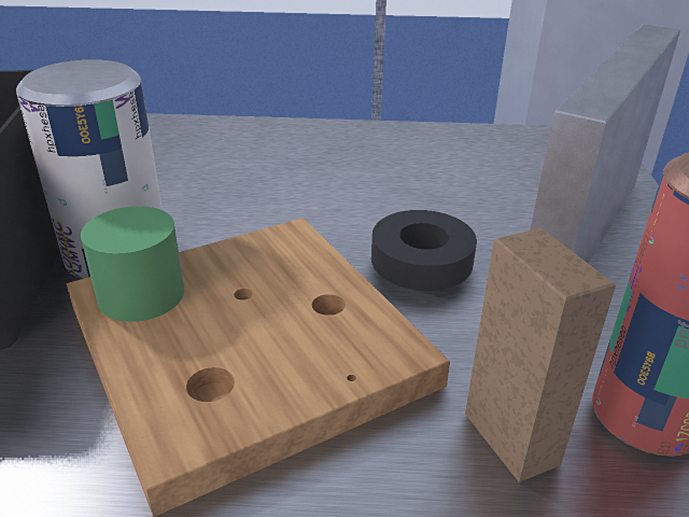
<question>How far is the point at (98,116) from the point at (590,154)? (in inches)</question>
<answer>10.1 inches</answer>
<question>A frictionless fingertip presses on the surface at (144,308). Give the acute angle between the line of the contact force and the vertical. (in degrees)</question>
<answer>90°</answer>
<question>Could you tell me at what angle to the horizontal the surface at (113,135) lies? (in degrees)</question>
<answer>90°</answer>
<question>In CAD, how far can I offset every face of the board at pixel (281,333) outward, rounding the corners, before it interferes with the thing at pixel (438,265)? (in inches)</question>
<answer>0.9 inches</answer>
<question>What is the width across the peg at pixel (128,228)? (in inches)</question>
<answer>1.9 inches</answer>
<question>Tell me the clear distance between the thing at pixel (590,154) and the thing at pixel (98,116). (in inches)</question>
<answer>8.9 inches</answer>
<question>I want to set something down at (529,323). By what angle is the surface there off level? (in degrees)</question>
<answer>90°</answer>
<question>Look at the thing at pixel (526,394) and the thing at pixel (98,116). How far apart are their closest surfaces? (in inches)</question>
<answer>8.5 inches</answer>
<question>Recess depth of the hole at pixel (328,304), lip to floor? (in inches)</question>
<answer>0.5 inches</answer>
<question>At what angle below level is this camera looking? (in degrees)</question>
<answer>34°</answer>
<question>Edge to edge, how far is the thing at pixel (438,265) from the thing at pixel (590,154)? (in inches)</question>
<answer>1.4 inches</answer>
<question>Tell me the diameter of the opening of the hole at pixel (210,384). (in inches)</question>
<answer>0.9 inches</answer>
